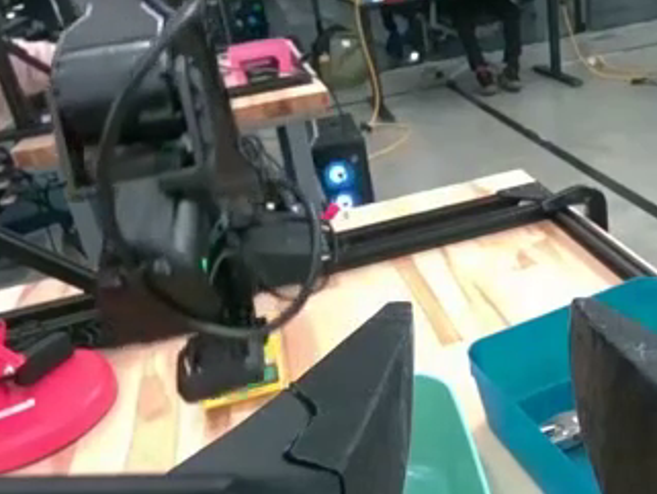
Question: Checking: how far is point (651, 95) from my camera right now? I need it in feet.
Answer: 12.9 feet.

Question: depth of point (393, 449)
I need it in feet.
Answer: 0.3 feet.

Question: Depth check: is point (369, 328) in front of point (647, 179) from the camera's point of view? (yes/no)
Answer: Yes.

